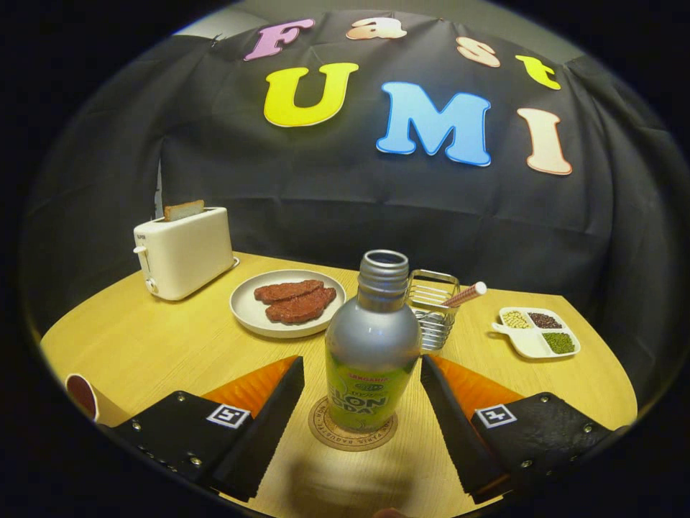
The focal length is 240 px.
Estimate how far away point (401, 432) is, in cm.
17.7
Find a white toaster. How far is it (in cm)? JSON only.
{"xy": [184, 252], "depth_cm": 36.9}
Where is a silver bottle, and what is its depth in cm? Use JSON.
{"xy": [372, 332], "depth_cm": 11.4}
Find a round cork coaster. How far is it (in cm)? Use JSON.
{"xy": [350, 441], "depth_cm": 15.8}
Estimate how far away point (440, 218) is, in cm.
58.7
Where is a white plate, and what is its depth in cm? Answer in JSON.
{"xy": [248, 310], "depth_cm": 35.6}
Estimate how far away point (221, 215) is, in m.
0.466
